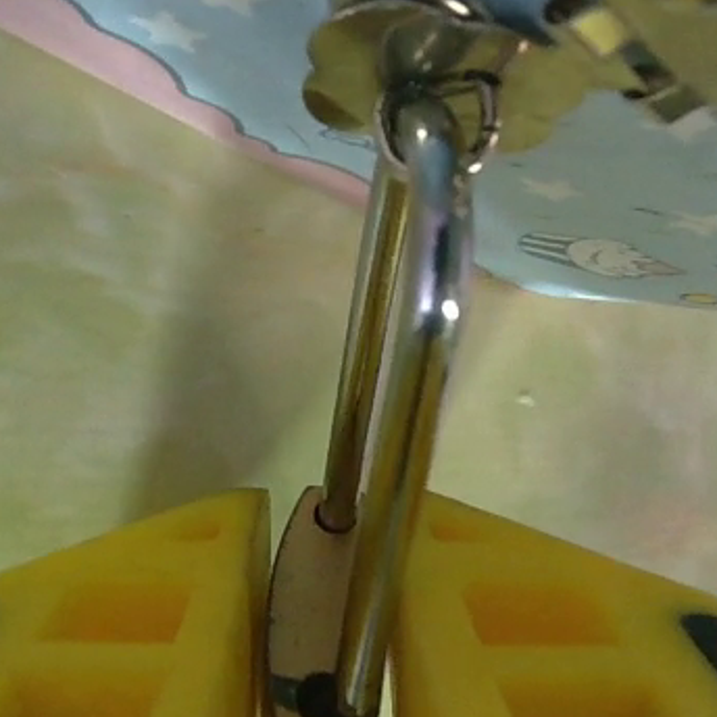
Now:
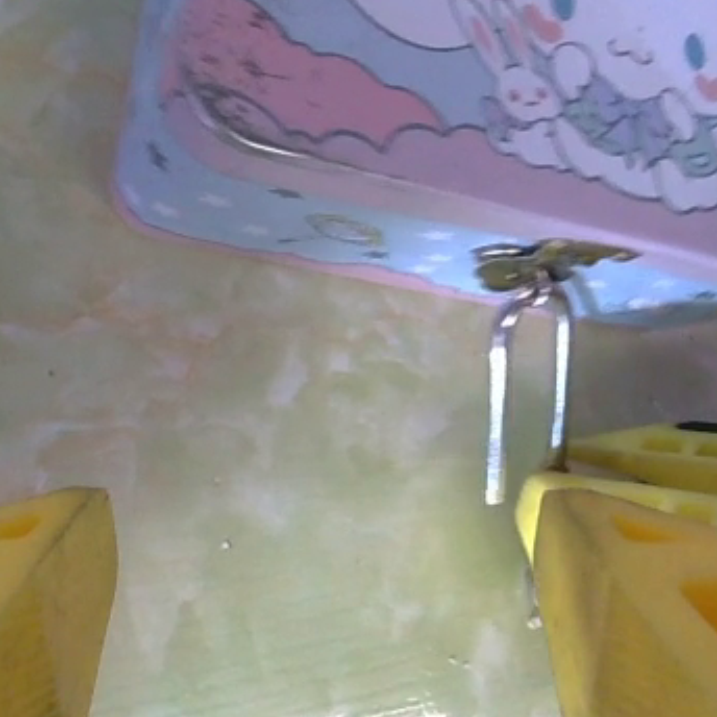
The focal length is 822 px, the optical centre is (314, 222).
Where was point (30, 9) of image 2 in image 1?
out of view
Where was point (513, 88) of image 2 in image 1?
out of view
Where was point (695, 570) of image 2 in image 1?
on the gripper
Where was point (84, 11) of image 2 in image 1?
out of view
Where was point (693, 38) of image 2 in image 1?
out of view
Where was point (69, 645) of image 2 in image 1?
on the gripper
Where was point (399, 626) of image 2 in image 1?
out of view
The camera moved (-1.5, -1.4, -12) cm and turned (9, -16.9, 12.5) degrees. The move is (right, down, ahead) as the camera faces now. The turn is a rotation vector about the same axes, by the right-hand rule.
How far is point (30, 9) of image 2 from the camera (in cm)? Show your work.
Match in image 1: out of view, so can't triangulate
Depth ≈ 19.2 cm
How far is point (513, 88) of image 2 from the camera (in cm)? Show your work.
Match in image 1: out of view, so can't triangulate
Depth ≈ 14.8 cm
